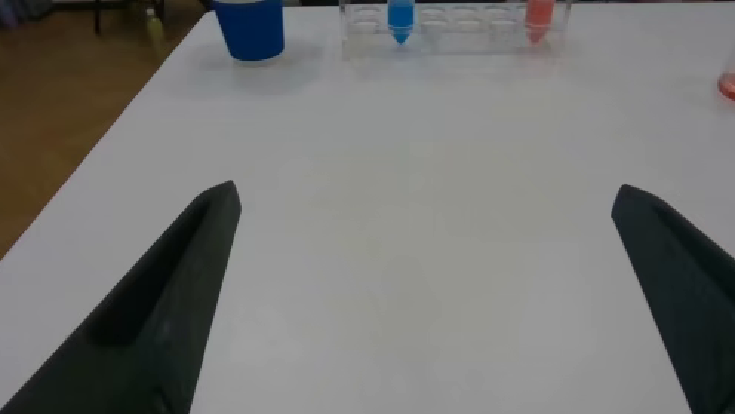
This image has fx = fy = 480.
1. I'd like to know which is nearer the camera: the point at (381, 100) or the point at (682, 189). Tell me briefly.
The closer one is the point at (682, 189).
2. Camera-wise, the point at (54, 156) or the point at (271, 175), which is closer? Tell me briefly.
The point at (271, 175).
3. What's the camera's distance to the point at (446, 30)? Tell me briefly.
The point at (446, 30) sits about 522 millimetres away.
